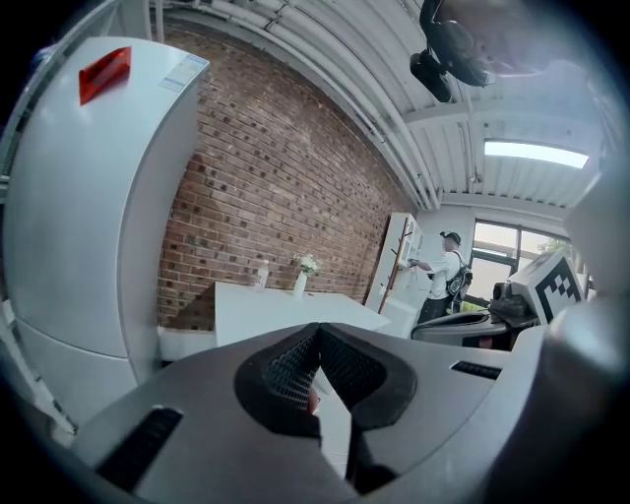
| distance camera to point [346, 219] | 1.5 metres |
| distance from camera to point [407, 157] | 1.5 metres |
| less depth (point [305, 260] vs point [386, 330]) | point [305, 260] |
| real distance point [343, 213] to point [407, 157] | 1.2 metres |
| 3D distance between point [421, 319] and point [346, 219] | 1.9 metres |
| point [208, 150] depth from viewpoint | 0.6 metres |
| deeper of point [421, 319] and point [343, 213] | point [421, 319] |
